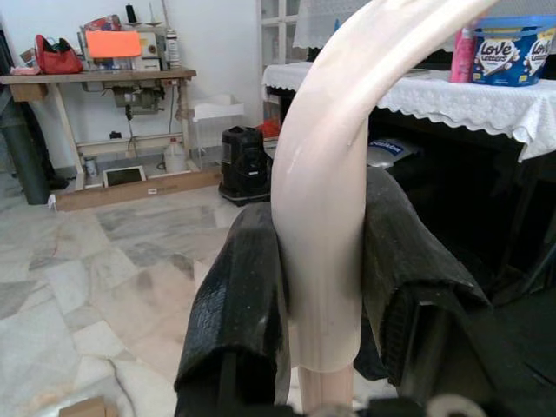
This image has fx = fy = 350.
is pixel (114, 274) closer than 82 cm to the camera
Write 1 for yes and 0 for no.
0
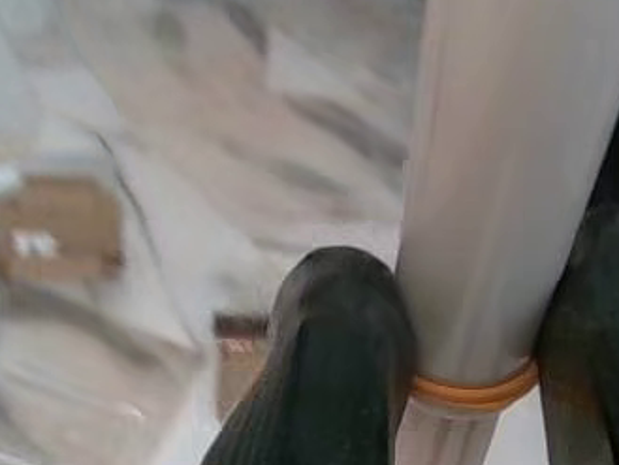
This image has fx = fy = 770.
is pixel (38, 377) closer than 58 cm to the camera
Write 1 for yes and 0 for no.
0
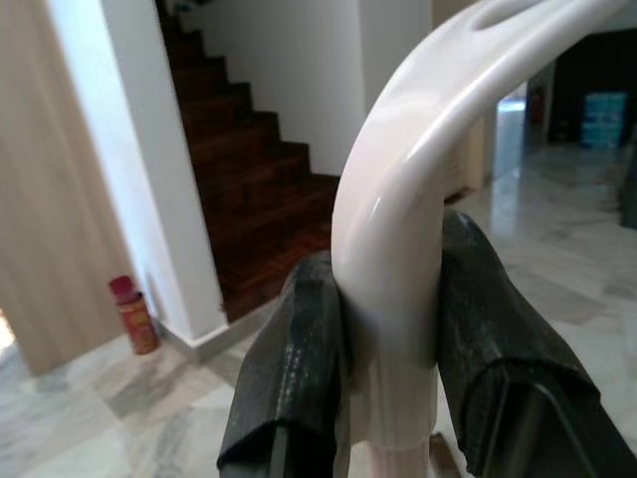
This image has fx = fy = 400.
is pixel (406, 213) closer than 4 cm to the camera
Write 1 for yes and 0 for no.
0
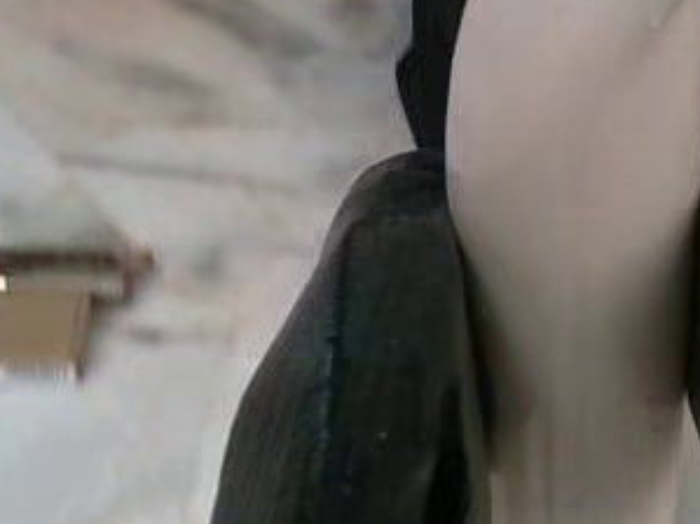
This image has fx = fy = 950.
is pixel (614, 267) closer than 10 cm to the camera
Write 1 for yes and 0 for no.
1
